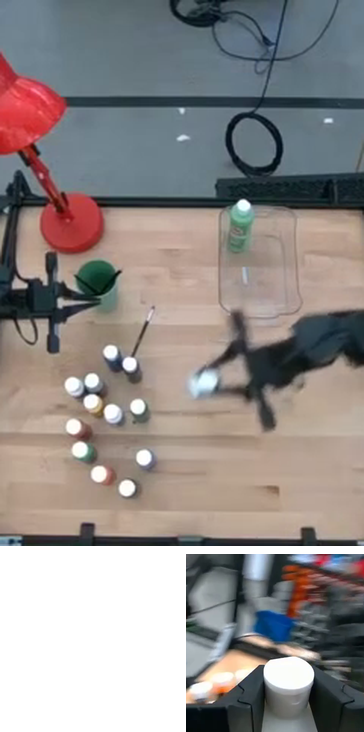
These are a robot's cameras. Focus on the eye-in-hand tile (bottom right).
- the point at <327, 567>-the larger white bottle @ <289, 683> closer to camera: larger white bottle @ <289, 683>
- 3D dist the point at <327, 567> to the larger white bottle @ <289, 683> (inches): 93
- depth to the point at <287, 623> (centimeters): 233
